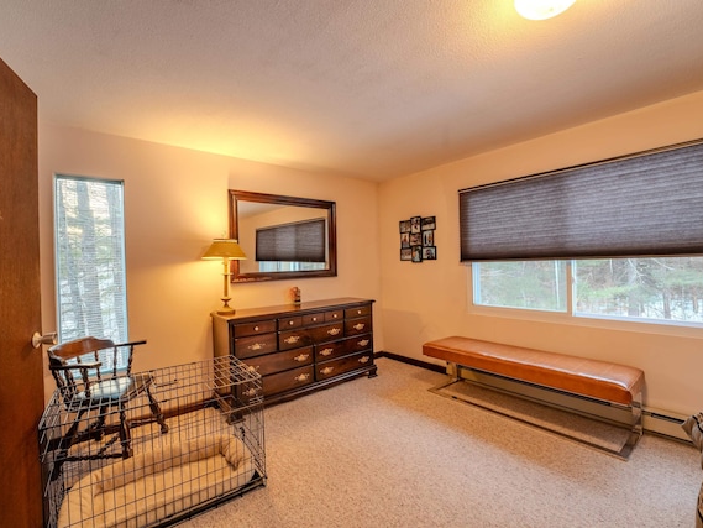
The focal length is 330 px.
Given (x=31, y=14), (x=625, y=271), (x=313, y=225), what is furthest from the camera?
(x=313, y=225)

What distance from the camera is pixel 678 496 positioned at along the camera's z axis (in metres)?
1.72

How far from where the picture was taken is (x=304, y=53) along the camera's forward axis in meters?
1.69

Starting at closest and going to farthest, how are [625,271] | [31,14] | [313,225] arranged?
[31,14], [625,271], [313,225]

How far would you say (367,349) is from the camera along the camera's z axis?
3714 millimetres

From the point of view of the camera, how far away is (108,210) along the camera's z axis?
9.00ft

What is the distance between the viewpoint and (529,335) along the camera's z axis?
305 centimetres

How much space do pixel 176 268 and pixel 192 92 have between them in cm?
155

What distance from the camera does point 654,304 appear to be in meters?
2.43

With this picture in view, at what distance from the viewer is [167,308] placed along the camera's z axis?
115 inches

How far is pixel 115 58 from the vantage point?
1.71 m

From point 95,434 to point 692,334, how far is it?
4.28m

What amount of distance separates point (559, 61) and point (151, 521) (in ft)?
10.4

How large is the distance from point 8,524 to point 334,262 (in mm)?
3251

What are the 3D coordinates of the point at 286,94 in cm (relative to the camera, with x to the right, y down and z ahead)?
(-41, -107, 209)

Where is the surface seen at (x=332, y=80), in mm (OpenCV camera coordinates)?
(-108, -1077, 1944)

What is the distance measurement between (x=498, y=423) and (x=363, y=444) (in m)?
1.10

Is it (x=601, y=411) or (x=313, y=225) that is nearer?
(x=601, y=411)

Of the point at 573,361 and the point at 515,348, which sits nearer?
the point at 573,361

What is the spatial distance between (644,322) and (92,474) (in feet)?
12.2

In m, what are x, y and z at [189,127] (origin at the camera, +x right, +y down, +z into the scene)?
(-1.26, -1.06, 2.59)

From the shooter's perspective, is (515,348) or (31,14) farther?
(515,348)

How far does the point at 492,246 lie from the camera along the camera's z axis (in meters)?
3.29
